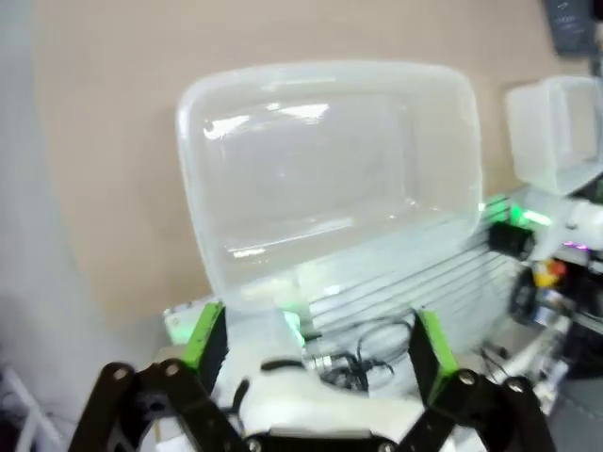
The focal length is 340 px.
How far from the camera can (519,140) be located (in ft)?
1.669

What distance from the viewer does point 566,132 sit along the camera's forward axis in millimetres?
611

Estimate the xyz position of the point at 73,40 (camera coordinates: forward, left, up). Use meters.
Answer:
(0.272, 0.249, 0.209)

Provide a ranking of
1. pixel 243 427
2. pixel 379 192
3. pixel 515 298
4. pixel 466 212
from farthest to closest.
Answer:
pixel 515 298, pixel 379 192, pixel 466 212, pixel 243 427

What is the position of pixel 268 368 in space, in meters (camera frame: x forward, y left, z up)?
(0.393, 0.041, -0.168)

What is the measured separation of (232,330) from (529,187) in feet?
2.716

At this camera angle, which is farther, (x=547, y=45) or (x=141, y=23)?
(x=547, y=45)

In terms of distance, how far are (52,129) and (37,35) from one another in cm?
11.9

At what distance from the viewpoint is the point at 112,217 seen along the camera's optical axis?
334mm

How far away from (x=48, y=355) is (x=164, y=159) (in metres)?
1.322

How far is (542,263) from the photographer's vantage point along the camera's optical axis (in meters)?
0.812

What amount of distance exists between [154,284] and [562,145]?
84.9cm

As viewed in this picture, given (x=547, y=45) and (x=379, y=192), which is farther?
(x=547, y=45)

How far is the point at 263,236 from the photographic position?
0.401 metres

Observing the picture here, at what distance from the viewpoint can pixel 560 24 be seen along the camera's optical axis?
500mm

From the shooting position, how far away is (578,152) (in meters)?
0.651

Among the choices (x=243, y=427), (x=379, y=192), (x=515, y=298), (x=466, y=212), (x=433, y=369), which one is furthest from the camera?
(x=515, y=298)

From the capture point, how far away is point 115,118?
0.313 m

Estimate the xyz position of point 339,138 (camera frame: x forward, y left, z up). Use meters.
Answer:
(0.410, -0.047, 0.114)

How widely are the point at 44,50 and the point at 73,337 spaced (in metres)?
1.232

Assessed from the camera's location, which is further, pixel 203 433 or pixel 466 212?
pixel 466 212

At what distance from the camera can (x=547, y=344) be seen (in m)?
0.858

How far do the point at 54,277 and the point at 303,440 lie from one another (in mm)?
1339
